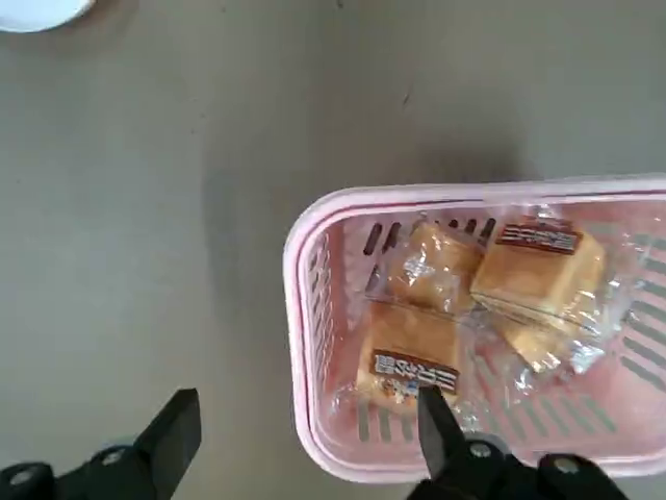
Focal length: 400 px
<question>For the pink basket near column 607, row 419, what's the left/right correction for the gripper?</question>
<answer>Right by 20.8 cm.</answer>
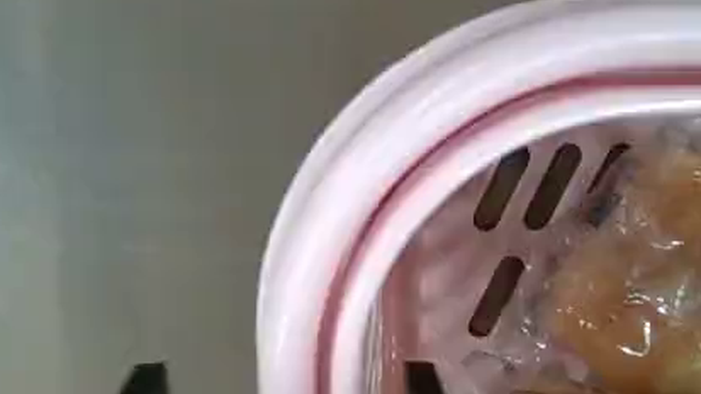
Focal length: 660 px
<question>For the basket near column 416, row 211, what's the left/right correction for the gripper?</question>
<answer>Right by 2.1 cm.</answer>
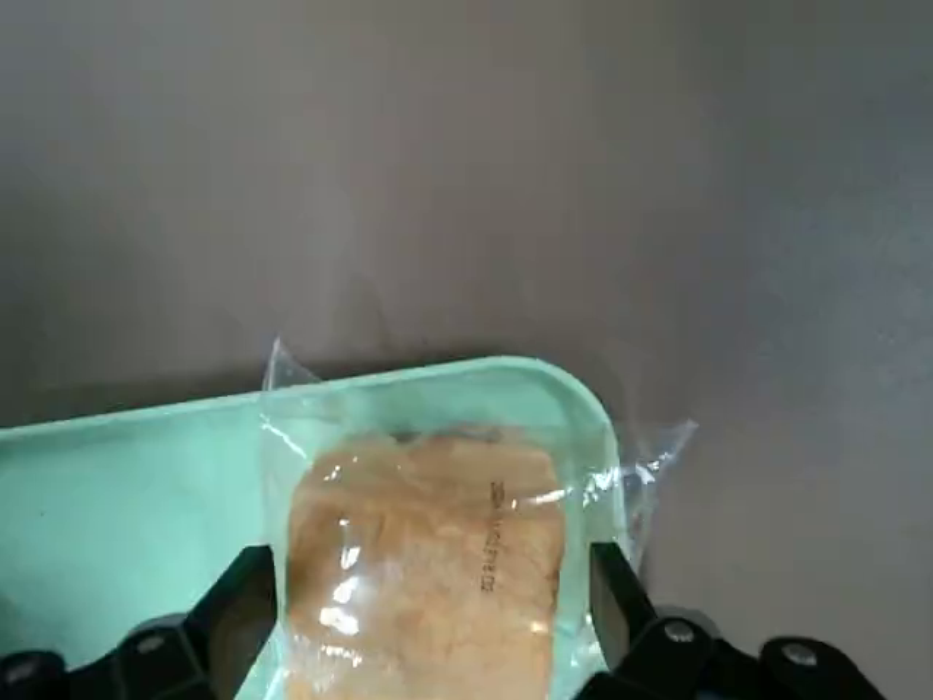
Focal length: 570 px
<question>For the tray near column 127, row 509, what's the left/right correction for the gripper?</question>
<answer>Left by 11.1 cm.</answer>
